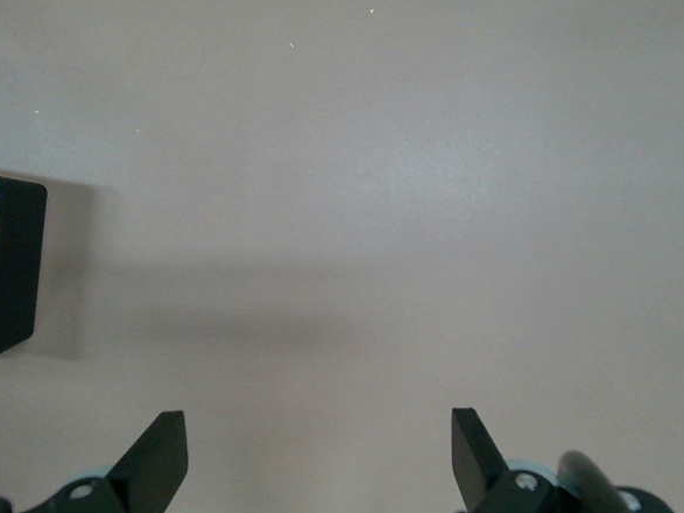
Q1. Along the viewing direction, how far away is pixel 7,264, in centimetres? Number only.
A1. 55.1

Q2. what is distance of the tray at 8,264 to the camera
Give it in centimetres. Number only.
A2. 55.1

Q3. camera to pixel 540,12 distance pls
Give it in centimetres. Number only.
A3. 57.7

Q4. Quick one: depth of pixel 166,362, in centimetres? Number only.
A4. 65.1

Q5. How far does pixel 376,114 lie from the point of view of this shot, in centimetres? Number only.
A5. 60.0

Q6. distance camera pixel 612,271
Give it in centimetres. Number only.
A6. 61.3

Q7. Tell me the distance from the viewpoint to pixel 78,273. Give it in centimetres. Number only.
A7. 64.0

